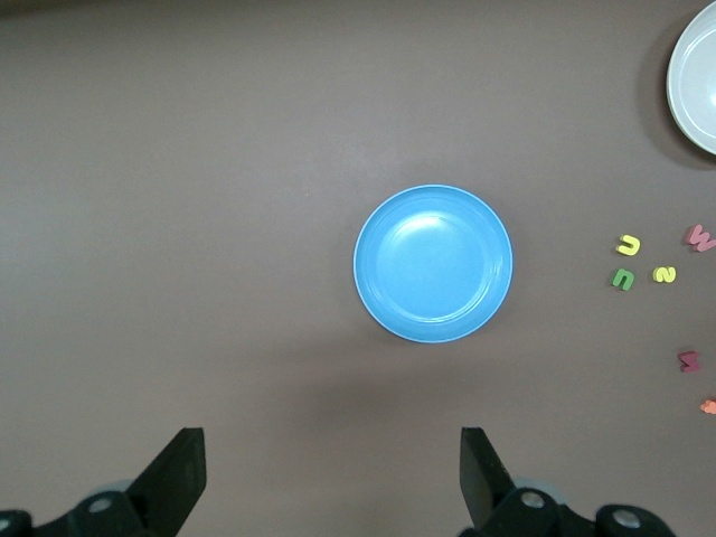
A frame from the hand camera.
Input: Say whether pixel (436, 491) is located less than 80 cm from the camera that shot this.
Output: yes
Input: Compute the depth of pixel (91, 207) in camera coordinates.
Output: That's 56.2 cm.
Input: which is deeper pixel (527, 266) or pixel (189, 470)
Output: Pixel (527, 266) is the farther one.
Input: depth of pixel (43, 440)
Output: I'd say 58.9 cm.
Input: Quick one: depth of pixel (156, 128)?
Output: I'd estimate 55.3 cm.
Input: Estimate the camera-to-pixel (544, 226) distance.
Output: Looks like 55.7 cm.
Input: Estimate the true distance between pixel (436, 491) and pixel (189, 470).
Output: Roughly 53.2 cm in a straight line.
